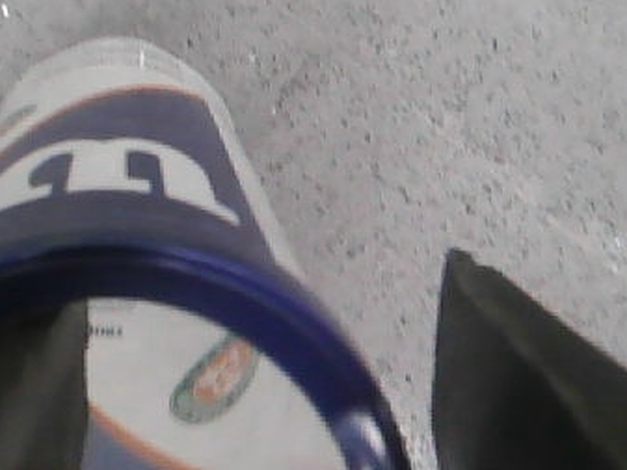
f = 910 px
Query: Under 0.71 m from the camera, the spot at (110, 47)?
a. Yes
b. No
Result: a
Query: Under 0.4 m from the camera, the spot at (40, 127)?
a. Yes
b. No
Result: a
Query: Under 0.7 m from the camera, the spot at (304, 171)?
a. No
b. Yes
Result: b
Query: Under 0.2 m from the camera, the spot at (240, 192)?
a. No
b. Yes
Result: b
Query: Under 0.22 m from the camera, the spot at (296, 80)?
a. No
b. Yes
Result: a
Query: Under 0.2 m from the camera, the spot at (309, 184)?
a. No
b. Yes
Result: a
